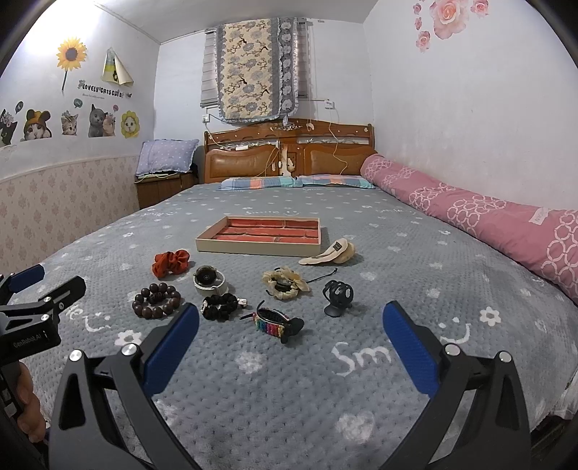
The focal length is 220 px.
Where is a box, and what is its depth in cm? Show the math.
Location: (235, 234)
Edges: (203, 232), (320, 238)
Apparent size = sqrt((320 - 203)^2 + (238 - 232)^2) = 117 px
True size: about 34.6 cm
Depth = focal length * true size / apparent size = 220 * 34.6 / 117 = 65.1 cm
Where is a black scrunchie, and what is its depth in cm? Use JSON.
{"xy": [217, 307], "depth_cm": 34.2}
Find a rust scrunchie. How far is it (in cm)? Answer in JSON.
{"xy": [167, 261], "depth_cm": 42.9}
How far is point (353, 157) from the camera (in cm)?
202.0
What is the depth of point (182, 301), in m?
0.354
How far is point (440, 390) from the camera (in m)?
0.045
